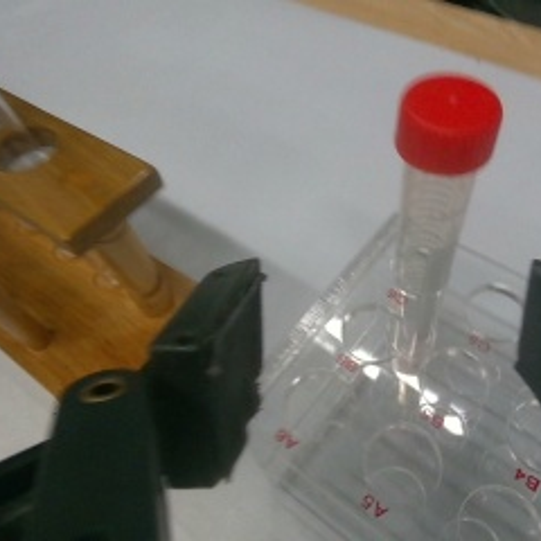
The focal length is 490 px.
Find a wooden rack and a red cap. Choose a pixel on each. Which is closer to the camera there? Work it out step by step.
Wooden rack: pixel (16, 242), depth ≈ 23.0 cm
Red cap: pixel (451, 109), depth ≈ 9.5 cm
Depths: 9.5 < 23.0
Closer: red cap
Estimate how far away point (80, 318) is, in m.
0.20
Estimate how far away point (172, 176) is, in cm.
27.5
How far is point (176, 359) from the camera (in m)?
0.07
